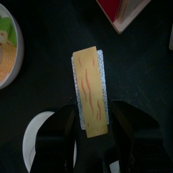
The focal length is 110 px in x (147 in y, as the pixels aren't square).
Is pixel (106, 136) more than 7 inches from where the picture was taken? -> Yep
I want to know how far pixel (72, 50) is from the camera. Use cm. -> Close to 25.0 centimeters.
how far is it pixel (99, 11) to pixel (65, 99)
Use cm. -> It's about 17.4 centimeters.
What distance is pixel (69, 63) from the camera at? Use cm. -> That's 24.9 centimeters.
